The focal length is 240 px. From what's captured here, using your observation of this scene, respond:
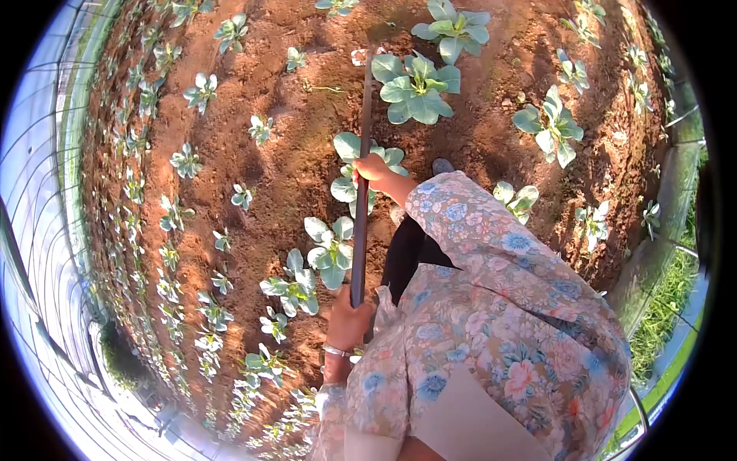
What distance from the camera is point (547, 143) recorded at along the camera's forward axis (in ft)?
2.408

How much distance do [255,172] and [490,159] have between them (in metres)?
1.307

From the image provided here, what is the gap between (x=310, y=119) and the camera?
115.8cm

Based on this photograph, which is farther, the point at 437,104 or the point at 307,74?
the point at 307,74

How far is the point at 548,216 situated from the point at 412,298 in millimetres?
1164

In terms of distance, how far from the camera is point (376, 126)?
1076mm

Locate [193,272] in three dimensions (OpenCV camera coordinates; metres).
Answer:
(-1.419, 0.469, 1.679)

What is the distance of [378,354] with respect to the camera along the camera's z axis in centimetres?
27.3

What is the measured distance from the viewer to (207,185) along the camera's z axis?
1.429m

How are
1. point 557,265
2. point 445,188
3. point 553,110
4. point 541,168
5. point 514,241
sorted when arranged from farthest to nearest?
point 541,168
point 553,110
point 445,188
point 514,241
point 557,265

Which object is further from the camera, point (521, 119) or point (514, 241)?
point (521, 119)

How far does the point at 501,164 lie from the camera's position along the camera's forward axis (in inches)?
39.17

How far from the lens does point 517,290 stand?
0.602ft

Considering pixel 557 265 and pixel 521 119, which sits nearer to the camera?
pixel 557 265

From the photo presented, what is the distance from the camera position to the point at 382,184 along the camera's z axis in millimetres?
459

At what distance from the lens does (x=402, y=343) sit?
25.8 cm

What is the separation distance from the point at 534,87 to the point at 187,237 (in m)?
2.538

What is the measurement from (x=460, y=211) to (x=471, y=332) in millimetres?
171

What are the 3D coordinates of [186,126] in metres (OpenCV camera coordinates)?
(-1.271, -0.702, 1.329)

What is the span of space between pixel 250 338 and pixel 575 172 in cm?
270.6

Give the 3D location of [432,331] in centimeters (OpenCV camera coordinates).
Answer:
(9.0, 13.0, 24.2)

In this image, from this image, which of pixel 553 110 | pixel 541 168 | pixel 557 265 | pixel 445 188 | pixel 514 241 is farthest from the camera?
pixel 541 168

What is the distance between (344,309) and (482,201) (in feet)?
0.867
